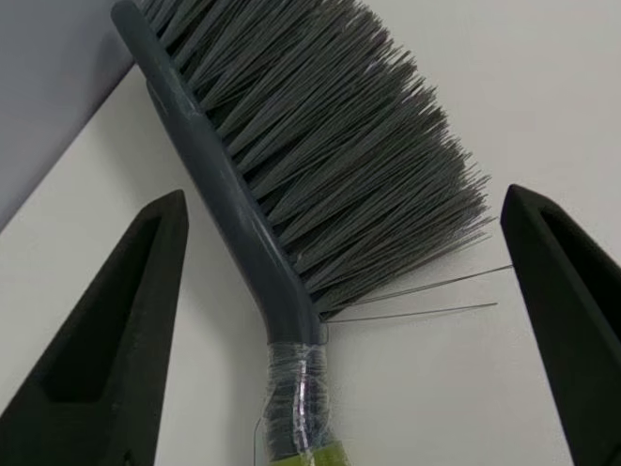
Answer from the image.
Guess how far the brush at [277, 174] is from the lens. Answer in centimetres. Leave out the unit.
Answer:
18.6
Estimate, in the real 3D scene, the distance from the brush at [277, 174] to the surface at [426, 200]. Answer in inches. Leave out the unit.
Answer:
1.8
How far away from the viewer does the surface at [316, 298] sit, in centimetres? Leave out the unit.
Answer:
19.1
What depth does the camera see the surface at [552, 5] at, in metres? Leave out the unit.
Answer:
0.230
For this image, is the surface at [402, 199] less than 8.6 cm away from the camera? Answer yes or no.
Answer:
No.
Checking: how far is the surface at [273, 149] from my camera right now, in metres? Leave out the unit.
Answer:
0.188
